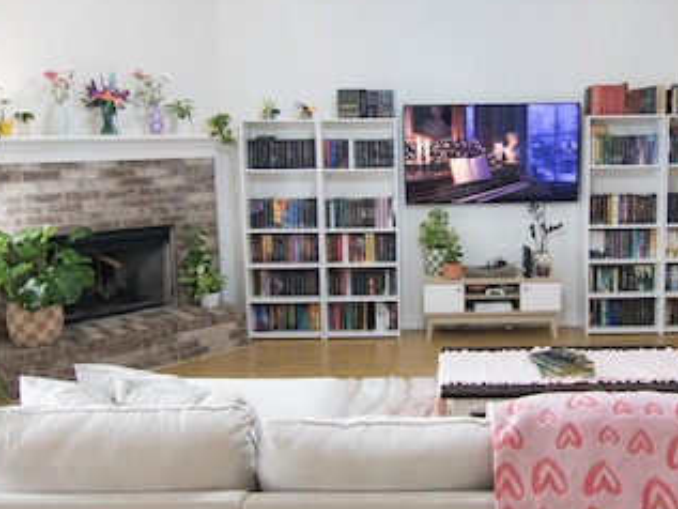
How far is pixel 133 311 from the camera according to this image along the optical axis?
5.34 m

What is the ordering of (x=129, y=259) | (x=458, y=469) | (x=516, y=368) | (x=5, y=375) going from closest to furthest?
1. (x=458, y=469)
2. (x=516, y=368)
3. (x=5, y=375)
4. (x=129, y=259)

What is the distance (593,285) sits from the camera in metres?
5.09

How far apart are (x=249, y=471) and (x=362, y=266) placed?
3553 mm

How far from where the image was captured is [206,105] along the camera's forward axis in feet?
17.8

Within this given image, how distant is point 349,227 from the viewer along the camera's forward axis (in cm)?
528

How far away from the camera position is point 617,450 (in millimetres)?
1502

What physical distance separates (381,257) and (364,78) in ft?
4.60

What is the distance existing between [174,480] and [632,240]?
4277mm

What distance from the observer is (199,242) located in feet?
17.7

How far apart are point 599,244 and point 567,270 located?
0.35m

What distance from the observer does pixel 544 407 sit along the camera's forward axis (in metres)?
1.59

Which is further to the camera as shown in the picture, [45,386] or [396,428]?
[45,386]

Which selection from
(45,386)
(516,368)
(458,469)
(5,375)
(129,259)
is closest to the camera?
(458,469)

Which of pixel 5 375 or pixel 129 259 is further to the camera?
pixel 129 259

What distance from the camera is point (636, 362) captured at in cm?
317

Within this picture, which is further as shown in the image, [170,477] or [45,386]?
[45,386]

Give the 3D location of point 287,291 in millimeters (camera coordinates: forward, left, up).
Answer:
(5464, 369, -283)

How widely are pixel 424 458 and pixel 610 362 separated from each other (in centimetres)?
191

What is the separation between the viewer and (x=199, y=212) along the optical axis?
545cm

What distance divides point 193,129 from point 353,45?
4.51ft

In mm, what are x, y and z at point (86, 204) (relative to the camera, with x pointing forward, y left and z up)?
(5020, 1690, 357)

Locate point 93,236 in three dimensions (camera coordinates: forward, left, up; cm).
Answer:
(504, 165, 14)
